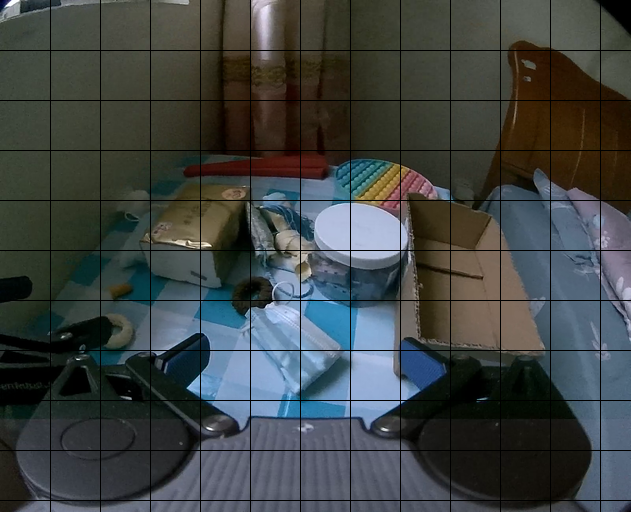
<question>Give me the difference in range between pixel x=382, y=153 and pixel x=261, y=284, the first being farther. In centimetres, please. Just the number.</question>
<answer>82.2</answer>
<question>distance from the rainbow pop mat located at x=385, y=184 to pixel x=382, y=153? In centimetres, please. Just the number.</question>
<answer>73.2</answer>
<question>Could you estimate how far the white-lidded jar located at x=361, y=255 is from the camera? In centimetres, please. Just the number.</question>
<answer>26.3</answer>
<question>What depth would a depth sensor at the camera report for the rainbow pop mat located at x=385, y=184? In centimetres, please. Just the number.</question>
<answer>49.8</answer>
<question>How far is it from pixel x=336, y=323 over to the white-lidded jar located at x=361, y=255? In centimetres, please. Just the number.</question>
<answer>7.4</answer>
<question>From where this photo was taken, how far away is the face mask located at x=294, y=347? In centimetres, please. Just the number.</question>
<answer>23.6</answer>
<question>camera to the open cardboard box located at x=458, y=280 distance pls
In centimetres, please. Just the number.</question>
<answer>33.9</answer>
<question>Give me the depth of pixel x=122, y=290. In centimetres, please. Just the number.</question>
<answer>29.1</answer>
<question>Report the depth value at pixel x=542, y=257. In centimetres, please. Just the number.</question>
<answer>60.0</answer>
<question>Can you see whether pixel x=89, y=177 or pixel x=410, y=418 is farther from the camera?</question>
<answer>pixel x=89, y=177</answer>
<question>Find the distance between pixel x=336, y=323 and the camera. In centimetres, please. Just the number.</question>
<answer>29.0</answer>
